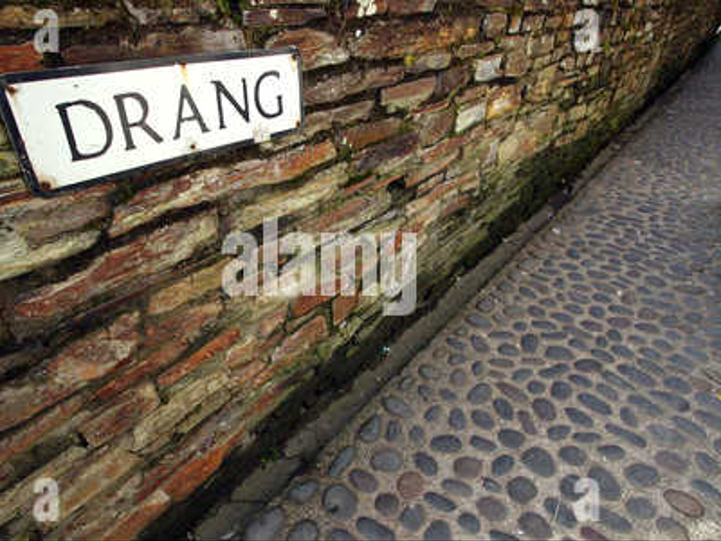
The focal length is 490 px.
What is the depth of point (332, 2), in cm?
97.9
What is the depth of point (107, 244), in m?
0.821
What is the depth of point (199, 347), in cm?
104.6
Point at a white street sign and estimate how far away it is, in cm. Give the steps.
Pixel: (145, 112)
Edge pixels: (11, 134), (300, 87)
Span in the image = √((300 − 11)² + (134 − 87)²) = 293 px
Real span ≈ 46.0 cm
Distance from the camera = focal length × real span / span in the image = 490 × 46.0 / 293 = 76.9 cm
